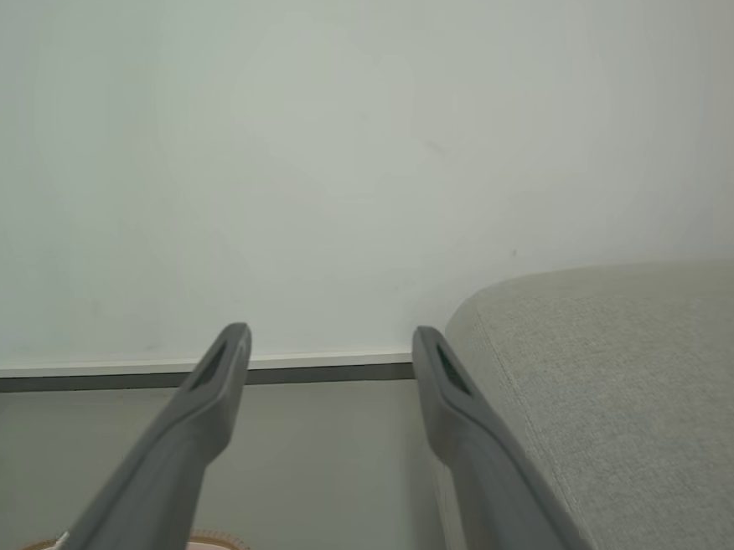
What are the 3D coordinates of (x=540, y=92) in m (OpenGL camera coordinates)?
(0.233, 0.247, -0.585)

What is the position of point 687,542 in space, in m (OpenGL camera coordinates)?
(0.155, -0.128, -0.188)

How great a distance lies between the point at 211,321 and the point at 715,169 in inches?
33.46

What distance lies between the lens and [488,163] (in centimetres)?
62.7

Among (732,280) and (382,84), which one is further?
(382,84)

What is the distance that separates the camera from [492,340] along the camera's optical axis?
0.373 m

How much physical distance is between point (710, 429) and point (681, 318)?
4.53 inches

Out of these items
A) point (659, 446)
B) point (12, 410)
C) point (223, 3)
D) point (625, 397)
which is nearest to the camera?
point (659, 446)

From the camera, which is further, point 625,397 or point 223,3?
point 223,3

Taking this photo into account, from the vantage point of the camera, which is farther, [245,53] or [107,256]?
[107,256]

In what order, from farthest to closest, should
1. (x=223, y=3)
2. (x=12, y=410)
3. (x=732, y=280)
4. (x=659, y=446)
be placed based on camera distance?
(x=12, y=410) → (x=223, y=3) → (x=732, y=280) → (x=659, y=446)

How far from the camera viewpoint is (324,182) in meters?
0.636

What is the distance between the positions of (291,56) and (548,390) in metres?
0.515

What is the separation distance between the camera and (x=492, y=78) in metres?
0.577

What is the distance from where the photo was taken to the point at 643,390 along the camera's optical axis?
27.0 cm

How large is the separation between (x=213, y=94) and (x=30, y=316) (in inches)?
22.54

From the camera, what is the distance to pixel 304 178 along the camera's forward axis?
63.2 cm

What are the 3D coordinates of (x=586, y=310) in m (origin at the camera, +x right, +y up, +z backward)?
(0.186, -0.031, -0.357)

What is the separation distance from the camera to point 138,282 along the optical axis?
0.705m

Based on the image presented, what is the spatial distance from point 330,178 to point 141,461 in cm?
59.6

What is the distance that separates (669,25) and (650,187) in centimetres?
21.3

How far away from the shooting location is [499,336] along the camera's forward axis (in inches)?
14.59

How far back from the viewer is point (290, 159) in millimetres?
619
